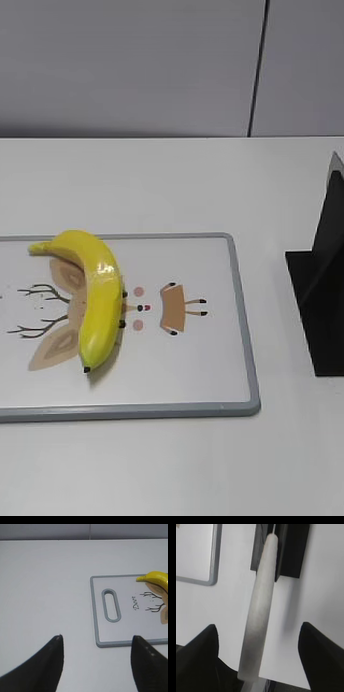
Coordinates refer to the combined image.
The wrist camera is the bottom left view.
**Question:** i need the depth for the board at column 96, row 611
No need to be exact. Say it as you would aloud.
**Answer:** forty-three centimetres

